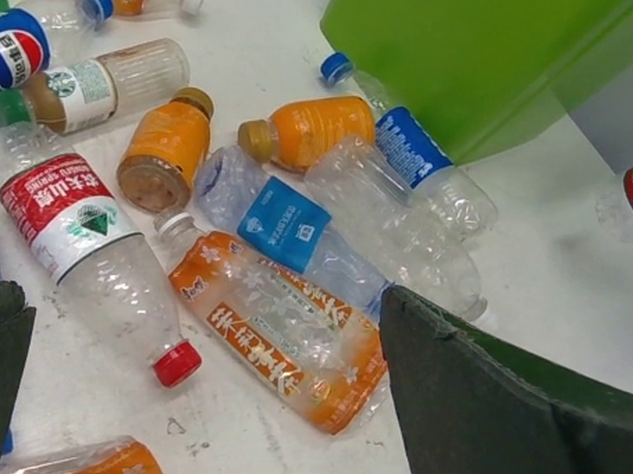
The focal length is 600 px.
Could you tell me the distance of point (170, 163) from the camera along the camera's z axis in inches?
17.42

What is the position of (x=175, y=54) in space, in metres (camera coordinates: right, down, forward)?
(-0.125, -0.162, 0.518)

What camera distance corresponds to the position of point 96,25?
545mm

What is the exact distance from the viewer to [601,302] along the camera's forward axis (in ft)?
2.180

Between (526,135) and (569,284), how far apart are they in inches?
6.61

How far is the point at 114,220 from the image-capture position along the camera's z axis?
411mm

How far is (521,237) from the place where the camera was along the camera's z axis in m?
0.663

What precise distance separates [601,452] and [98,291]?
366 millimetres

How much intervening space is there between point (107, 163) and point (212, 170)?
0.090 metres

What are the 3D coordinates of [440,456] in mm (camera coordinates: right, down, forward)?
(21, 39, 112)

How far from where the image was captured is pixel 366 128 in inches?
21.74

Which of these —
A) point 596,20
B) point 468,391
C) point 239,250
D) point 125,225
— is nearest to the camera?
point 468,391

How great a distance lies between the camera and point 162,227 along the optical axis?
0.450 meters

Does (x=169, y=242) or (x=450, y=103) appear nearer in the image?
(x=169, y=242)

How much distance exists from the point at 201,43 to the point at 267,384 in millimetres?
357

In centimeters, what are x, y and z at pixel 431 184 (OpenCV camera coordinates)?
(10.2, -4.8, 57.0)

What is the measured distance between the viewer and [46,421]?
0.376 metres

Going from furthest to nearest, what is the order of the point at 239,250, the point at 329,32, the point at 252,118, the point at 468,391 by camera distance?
the point at 329,32 → the point at 252,118 → the point at 239,250 → the point at 468,391

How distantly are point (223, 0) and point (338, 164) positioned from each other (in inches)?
10.85

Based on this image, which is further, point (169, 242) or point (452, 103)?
point (452, 103)

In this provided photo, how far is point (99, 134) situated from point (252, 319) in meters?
0.215

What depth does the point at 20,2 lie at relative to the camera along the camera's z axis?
1.566 ft

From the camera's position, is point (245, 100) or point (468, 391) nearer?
point (468, 391)
